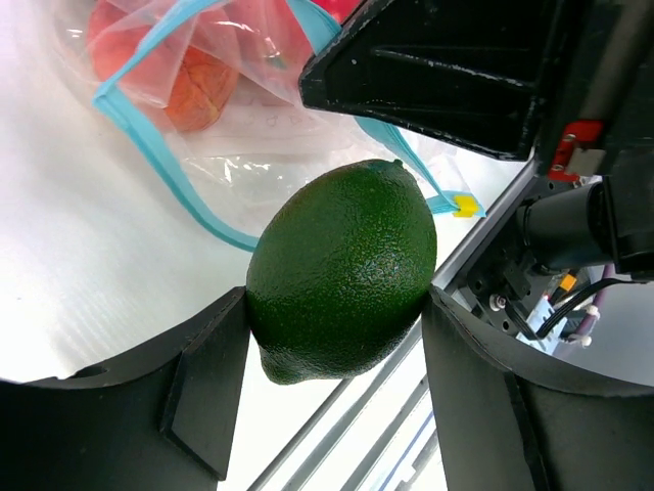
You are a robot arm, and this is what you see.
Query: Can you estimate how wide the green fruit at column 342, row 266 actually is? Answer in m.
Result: Around 0.065 metres, I'd say.
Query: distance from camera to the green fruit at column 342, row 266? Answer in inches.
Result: It's about 4.8 inches away.
